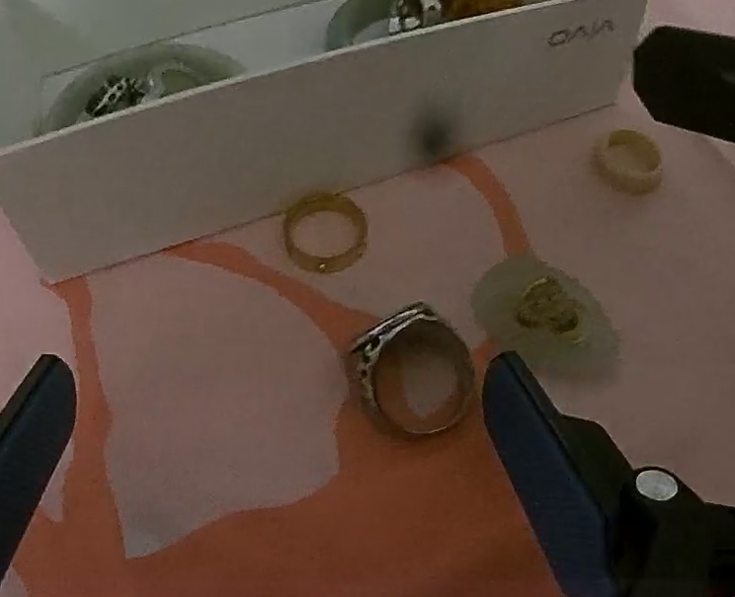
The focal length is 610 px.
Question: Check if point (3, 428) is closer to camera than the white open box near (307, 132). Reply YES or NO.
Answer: YES

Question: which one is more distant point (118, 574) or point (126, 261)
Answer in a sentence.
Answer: It would be point (126, 261).

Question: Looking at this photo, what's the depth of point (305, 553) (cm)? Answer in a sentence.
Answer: That's 11.6 centimeters.

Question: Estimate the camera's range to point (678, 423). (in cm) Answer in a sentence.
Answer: That's 13.0 centimeters.

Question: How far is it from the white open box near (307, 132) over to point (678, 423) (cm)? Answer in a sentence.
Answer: My estimate is 11.4 centimeters.

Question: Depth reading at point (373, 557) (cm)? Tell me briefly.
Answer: Approximately 11.6 centimeters.

